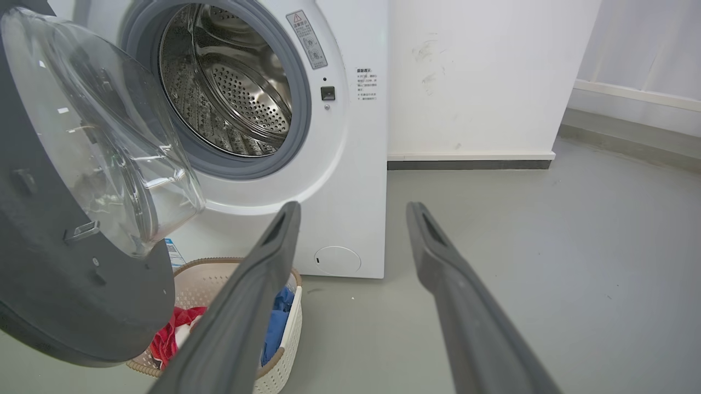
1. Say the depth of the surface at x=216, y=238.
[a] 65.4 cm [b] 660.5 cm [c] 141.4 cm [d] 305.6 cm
[a]
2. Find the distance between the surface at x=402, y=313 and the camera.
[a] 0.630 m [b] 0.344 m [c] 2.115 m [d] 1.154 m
[a]
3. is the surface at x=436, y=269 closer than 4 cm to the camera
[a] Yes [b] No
[b]
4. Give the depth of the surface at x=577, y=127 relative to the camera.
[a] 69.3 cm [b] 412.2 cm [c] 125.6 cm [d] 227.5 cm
[c]
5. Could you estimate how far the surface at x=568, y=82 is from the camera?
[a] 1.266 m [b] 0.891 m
[b]
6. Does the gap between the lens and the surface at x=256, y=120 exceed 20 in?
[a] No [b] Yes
[b]
